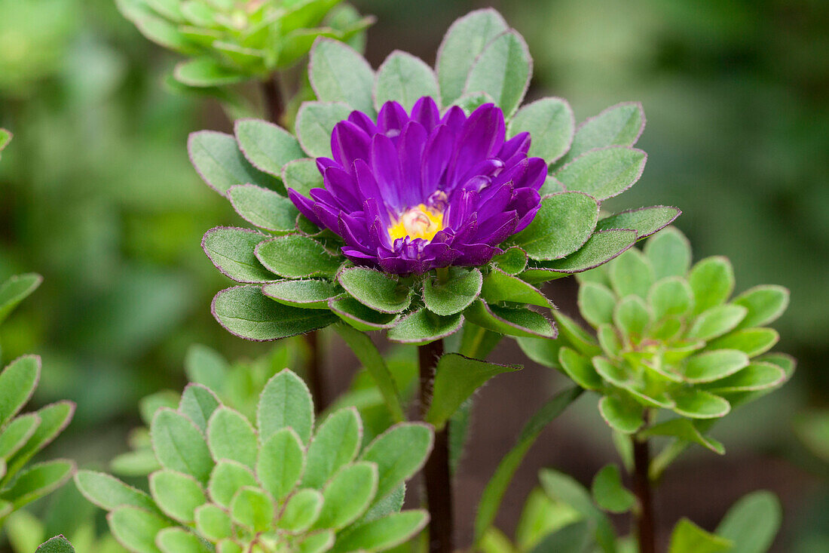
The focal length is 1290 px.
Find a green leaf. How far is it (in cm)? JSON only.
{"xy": [517, 456], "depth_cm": 27.7}
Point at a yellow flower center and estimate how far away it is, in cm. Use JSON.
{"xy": [417, 223], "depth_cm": 26.8}
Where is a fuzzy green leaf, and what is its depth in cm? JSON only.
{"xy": [264, 315], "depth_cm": 24.0}
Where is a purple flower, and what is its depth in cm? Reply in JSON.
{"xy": [425, 187], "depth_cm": 26.2}
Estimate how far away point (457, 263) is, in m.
0.24
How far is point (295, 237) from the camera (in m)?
0.24
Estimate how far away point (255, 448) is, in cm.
24.0
